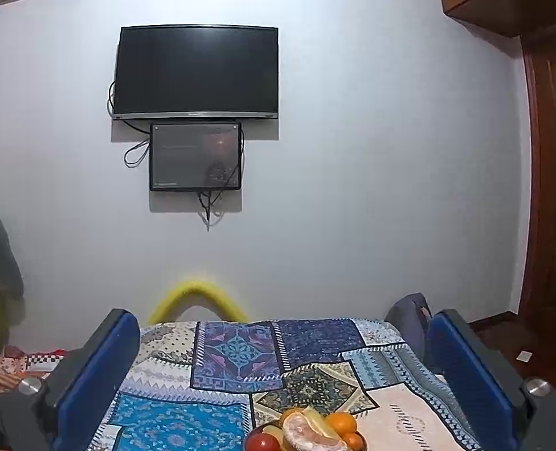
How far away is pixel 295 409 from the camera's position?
1.772 ft

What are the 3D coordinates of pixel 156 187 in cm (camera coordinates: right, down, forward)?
(-51.3, -15.8, 140.9)

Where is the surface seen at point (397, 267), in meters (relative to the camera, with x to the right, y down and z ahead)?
(0.642, 0.230, 1.796)

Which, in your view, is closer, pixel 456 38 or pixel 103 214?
pixel 103 214

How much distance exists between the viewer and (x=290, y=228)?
5.374 feet

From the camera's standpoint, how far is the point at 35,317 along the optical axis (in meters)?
1.41

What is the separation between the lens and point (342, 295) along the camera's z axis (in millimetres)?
1743

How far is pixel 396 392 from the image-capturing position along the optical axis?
64.4cm

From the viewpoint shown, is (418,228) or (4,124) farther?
(418,228)

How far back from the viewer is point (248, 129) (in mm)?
1538

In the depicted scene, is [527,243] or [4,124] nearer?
[4,124]

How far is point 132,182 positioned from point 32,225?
1.827 ft

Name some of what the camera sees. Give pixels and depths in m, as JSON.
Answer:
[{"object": "peeled pomelo", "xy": [315, 436], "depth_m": 0.446}, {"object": "wall TV", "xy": [195, 73], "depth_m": 1.383}, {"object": "patchwork cloth", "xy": [180, 449], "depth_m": 0.466}, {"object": "red tomato", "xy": [260, 443], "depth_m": 0.446}]

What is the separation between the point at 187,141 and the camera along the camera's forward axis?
1411 millimetres

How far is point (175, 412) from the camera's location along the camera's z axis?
22.58 inches

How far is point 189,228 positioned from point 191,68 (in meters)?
0.71

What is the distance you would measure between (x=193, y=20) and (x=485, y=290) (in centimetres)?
232.7

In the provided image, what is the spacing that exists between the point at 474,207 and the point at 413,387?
157.7 cm
